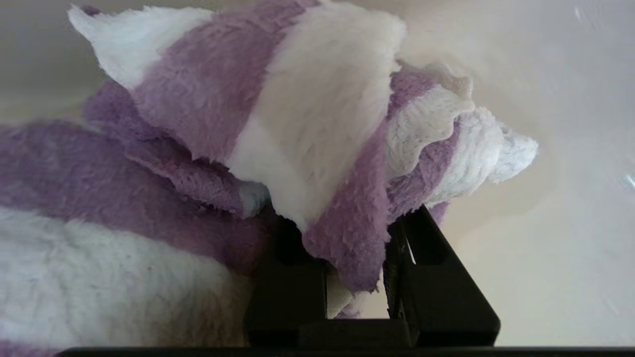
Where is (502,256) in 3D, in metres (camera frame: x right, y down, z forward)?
(0.107, 0.042, 0.185)

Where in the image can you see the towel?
(298, 148)

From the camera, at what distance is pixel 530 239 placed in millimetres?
184

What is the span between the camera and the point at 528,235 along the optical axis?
0.603ft

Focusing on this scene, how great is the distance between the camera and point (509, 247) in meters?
0.185

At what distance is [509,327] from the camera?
186 mm

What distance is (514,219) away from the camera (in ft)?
0.605

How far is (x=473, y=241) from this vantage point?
186mm

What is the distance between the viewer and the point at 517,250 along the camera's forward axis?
0.185m

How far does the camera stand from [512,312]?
0.610ft
